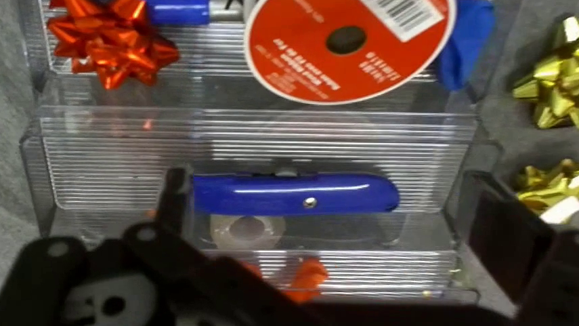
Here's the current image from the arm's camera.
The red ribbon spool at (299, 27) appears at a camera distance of 22.9 centimetres.
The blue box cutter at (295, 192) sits 29.3 centimetres from the camera.
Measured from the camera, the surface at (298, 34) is 23.2 centimetres away.
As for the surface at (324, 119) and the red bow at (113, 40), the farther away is the surface at (324, 119).
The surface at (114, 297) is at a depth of 11.1 centimetres.
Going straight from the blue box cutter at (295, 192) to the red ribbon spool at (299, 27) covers 10.2 centimetres.
